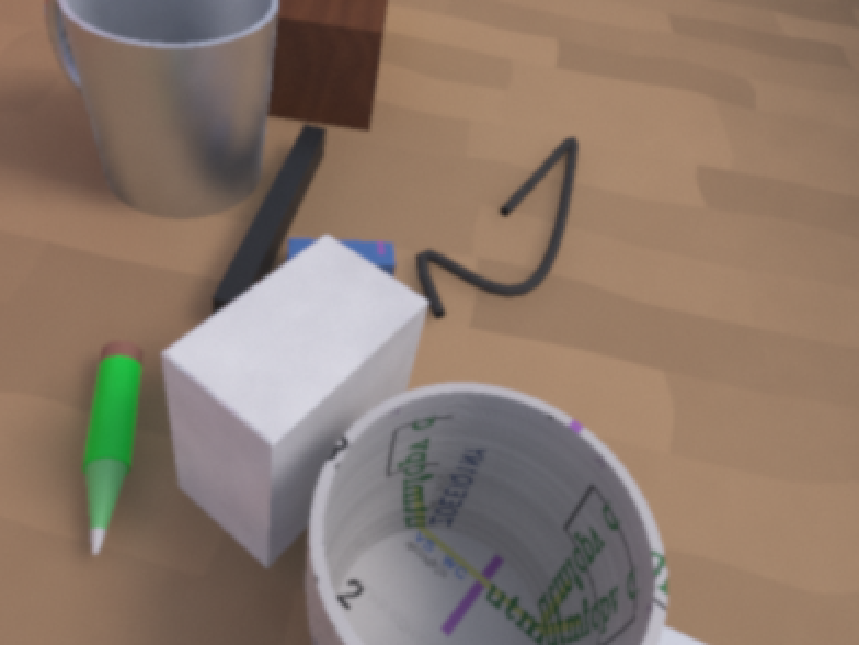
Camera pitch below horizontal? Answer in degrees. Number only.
48

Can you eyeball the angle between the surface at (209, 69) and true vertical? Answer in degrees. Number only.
4

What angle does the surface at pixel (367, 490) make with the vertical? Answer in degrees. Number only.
5

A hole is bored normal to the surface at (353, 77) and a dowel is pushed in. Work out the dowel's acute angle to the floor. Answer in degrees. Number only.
0

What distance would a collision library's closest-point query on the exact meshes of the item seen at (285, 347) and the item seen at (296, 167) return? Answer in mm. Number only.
38

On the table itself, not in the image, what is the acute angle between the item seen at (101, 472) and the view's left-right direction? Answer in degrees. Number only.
80

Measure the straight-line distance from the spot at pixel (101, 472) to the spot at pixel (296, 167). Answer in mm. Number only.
188

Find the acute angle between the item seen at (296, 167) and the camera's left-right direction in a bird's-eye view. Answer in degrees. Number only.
80

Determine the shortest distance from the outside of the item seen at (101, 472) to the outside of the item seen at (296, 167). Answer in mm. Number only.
35

